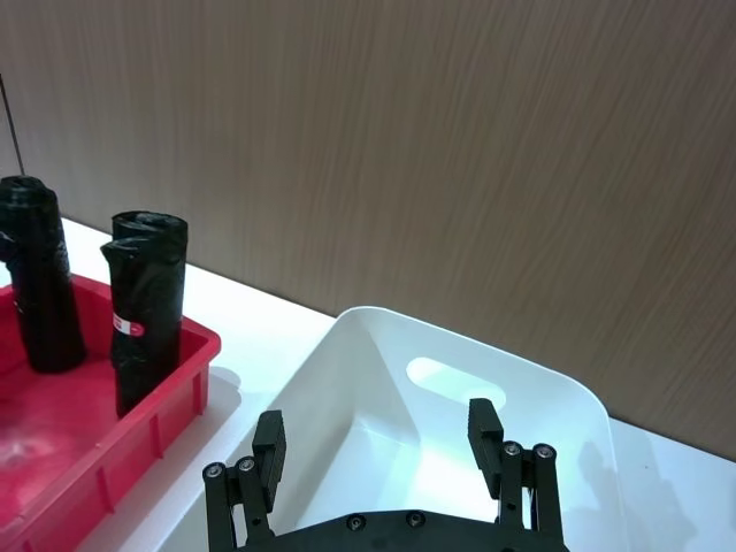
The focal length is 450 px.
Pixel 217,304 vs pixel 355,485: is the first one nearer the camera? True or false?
false

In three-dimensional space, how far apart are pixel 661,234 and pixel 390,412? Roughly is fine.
approximately 27 centimeters

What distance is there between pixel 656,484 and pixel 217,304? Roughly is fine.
approximately 47 centimeters

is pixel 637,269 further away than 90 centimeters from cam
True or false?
false

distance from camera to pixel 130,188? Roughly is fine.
approximately 54 centimeters

